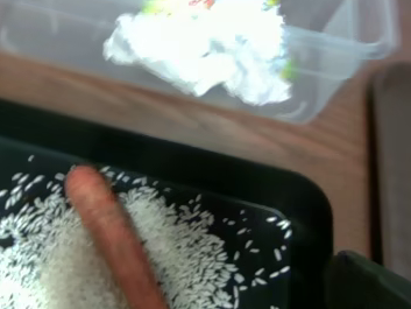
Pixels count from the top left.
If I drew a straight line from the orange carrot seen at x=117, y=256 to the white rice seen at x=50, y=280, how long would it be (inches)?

Around 1.8 inches.

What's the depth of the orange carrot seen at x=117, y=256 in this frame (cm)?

22.2 centimeters, roughly.

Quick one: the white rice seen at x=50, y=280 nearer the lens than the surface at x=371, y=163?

yes

